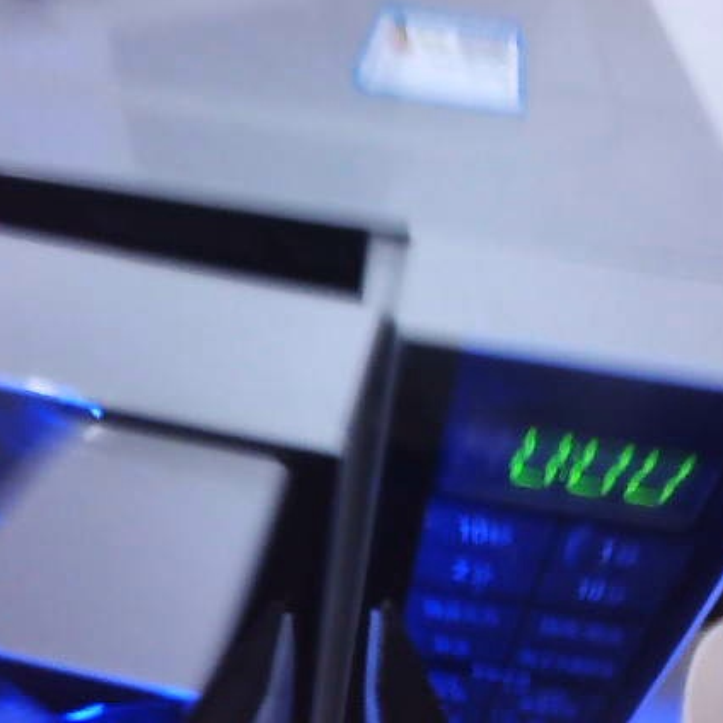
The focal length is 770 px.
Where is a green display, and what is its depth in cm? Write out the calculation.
Pixel: (592, 468)
Endpoints: (513, 455), (685, 483)
Span in pixels = √((685 - 513)² + (483 - 455)²) = 174 px
Physical span ≈ 3.2 cm
Distance from the camera = focal length × physical span / span in pixels = 770 × 3.2 / 174 = 14.2 cm
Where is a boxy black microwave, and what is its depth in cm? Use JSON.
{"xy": [331, 300], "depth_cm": 13.8}
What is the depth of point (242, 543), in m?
0.10
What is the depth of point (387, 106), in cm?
19.6
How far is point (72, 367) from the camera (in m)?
0.12
